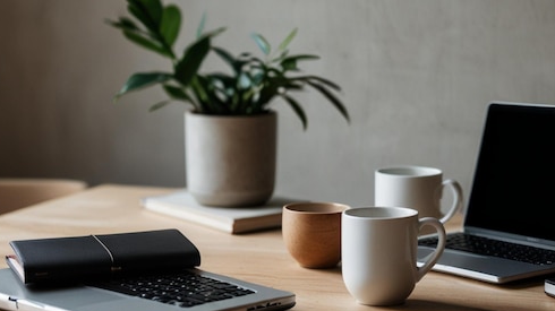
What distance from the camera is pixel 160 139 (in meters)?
2.58

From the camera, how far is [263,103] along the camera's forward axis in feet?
5.66

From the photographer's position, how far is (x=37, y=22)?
2613 mm

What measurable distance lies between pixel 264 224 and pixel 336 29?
0.86 meters

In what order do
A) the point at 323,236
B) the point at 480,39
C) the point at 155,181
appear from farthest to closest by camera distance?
the point at 155,181, the point at 480,39, the point at 323,236

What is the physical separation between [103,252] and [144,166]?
55.6 inches

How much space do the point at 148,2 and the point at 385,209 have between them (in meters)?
0.72

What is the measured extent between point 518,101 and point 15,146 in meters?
1.42

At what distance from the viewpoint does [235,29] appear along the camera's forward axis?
246 centimetres

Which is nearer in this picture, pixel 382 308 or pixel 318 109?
pixel 382 308

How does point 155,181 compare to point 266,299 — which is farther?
point 155,181

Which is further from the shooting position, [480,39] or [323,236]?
[480,39]

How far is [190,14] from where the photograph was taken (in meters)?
2.50

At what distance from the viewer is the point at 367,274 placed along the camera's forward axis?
43.8 inches

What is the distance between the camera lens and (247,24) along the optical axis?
8.02 feet

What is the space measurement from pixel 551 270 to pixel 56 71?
173cm

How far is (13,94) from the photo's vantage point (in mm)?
2676

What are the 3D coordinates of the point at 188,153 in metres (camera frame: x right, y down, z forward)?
(-0.17, 0.00, 1.75)

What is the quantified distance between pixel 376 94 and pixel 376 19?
0.18 metres

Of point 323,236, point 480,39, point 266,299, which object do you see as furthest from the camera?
point 480,39

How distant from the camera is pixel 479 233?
1487 millimetres

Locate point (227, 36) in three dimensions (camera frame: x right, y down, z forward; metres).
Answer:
(-0.13, -0.31, 2.46)

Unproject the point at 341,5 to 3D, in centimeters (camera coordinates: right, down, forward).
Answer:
(16, -38, 234)
